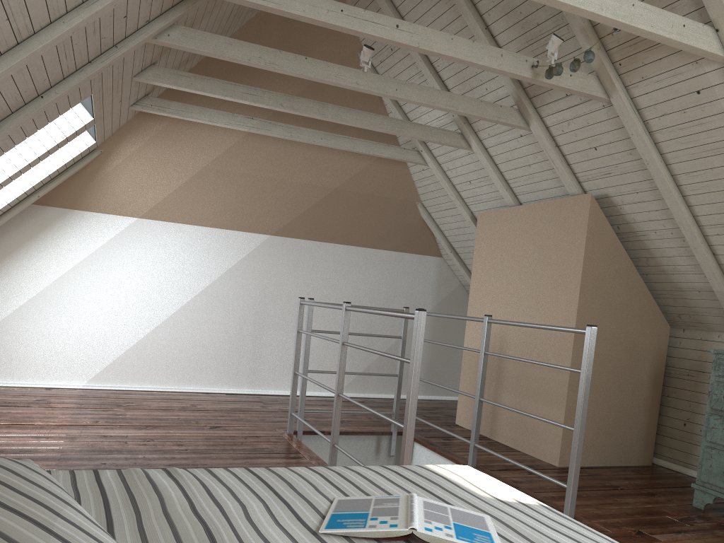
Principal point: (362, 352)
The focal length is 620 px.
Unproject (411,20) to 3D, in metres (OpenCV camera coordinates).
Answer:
(0.29, -1.93, 3.62)

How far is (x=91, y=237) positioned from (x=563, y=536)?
4316 millimetres

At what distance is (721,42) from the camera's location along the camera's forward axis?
2.32 m

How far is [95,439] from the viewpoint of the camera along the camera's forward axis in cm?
320

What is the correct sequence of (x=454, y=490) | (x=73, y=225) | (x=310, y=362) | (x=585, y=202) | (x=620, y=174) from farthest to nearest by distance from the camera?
(x=310, y=362) → (x=73, y=225) → (x=585, y=202) → (x=620, y=174) → (x=454, y=490)

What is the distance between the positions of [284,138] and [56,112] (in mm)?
1615

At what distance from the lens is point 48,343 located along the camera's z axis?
14.8 ft

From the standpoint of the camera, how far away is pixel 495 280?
4224mm

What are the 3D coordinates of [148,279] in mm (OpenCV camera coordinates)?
(-1613, -550, 4705)

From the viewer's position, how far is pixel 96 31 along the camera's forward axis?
2.30 m

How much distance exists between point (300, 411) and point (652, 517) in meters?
2.02

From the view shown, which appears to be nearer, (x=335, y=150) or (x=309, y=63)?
(x=309, y=63)

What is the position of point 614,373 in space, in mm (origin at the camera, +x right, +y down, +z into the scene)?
(1472, 124, 3622)

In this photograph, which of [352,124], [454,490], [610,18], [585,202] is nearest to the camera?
[454,490]

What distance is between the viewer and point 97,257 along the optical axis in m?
4.56

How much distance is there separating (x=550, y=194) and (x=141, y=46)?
94.8 inches

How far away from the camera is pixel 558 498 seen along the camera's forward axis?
115 inches

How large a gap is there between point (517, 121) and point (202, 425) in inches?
98.9

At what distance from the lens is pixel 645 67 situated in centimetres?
269

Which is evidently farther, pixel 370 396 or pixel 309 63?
pixel 370 396

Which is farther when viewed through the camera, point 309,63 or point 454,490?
point 309,63

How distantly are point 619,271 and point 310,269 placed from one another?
98.6 inches

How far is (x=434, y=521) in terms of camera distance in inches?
40.1
